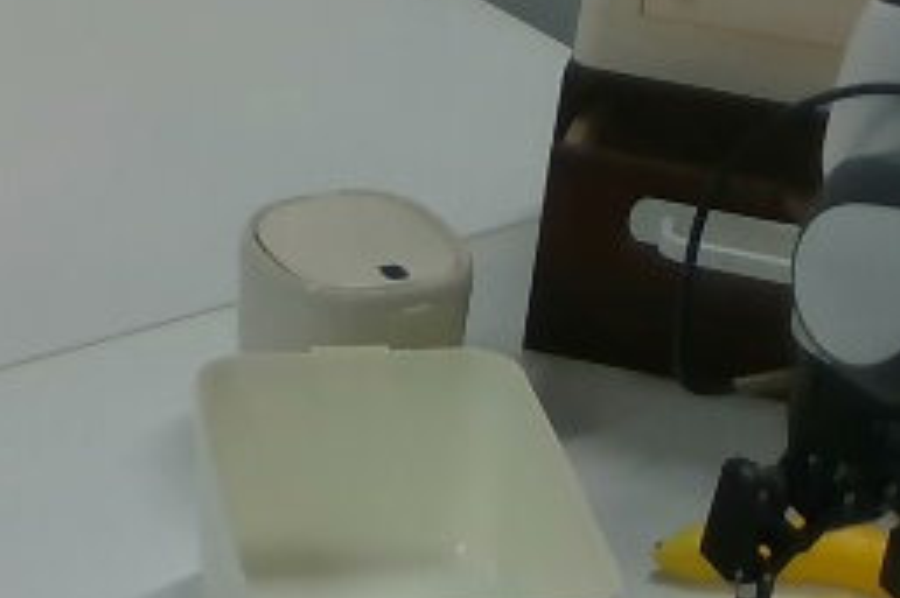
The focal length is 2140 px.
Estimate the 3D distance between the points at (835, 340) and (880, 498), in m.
0.232
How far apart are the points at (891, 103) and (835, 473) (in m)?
0.206
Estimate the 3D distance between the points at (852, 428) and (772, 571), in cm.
9.4
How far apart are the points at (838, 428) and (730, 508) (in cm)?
6.9
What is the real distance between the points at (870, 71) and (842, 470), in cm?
21.4
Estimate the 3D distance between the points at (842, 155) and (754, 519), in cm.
19.0
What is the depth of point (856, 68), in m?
0.940
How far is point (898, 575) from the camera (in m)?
1.130
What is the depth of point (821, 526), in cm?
106.1
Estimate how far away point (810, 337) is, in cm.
100.8
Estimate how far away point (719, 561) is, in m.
1.066
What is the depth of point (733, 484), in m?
1.050
